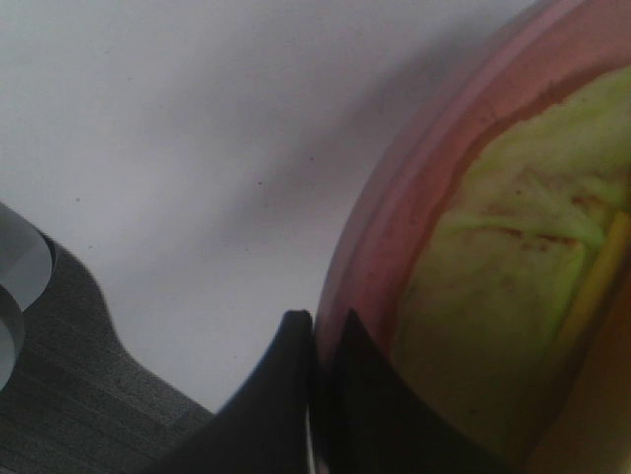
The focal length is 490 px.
The nearer to the camera, of pixel (354, 33) and the sandwich at (493, 297), is the sandwich at (493, 297).
The 3D distance between the sandwich at (493, 297) and pixel (354, 33) comes to 137 millimetres.
The Euclidean distance from pixel (536, 175) to pixel (268, 145) measures 125 millimetres.
The depth of pixel (268, 145) is 221 millimetres.
From the camera's viewpoint, the farther of pixel (453, 343) and pixel (78, 55) is pixel (78, 55).
Between pixel (453, 343) and pixel (489, 341), the distance is 10 millimetres.
